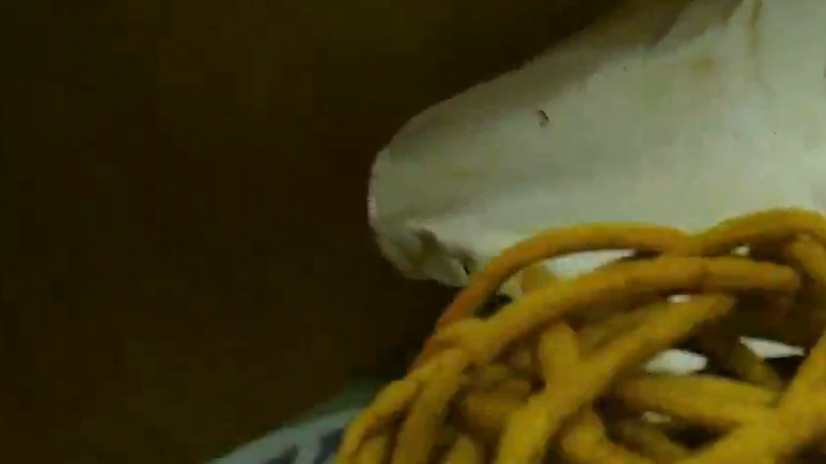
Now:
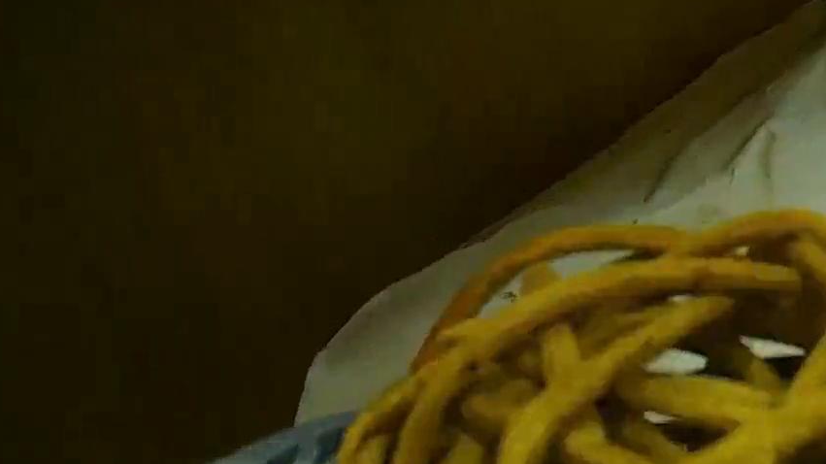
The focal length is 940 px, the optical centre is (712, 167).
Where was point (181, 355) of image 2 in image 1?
[229, 176]
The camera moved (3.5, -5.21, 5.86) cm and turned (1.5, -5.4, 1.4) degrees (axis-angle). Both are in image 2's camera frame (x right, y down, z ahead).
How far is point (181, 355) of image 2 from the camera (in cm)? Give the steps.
In image 1: (229, 176)
Lens distortion: too large to triangulate
Depth by eye ≈ 33.6 cm
